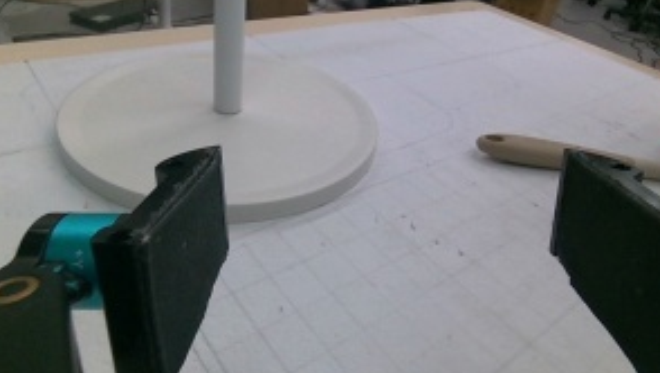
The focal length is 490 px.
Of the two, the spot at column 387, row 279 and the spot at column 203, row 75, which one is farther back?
spot at column 203, row 75
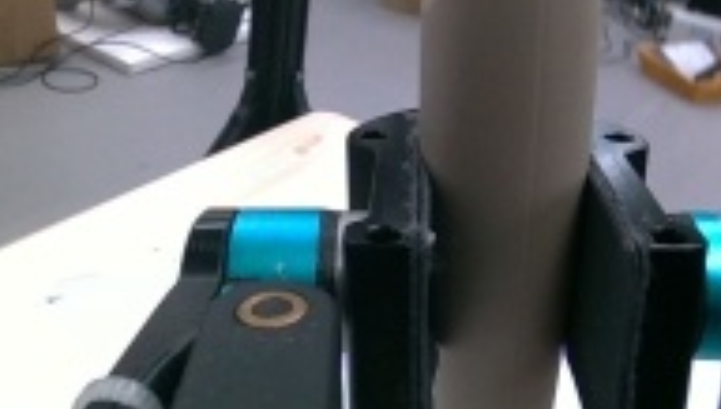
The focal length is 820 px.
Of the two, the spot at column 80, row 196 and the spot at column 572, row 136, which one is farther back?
spot at column 80, row 196
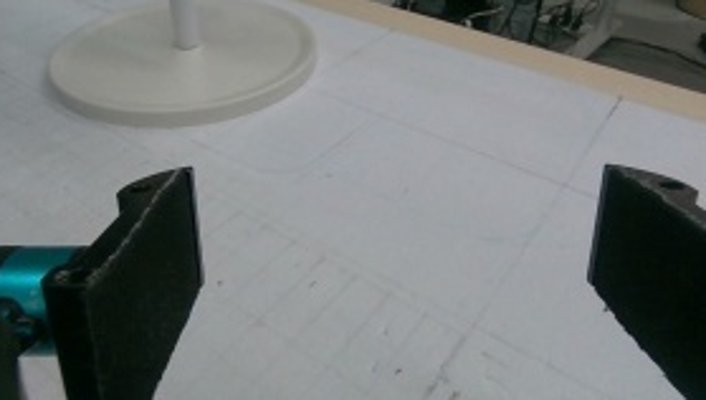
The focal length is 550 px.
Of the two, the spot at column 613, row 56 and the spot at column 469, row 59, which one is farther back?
spot at column 613, row 56
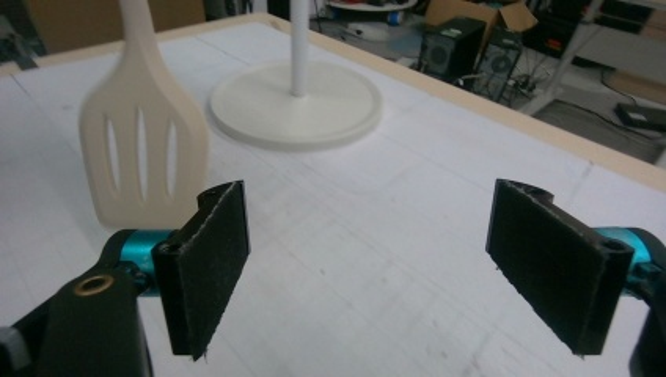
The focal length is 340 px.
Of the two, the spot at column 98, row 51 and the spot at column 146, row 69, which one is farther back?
spot at column 98, row 51
